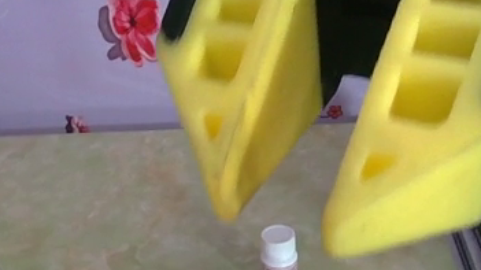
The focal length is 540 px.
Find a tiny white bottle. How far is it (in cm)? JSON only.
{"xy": [280, 240], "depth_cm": 40.0}
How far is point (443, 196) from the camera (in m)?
0.097
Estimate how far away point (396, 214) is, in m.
0.096
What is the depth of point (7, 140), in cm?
75.1
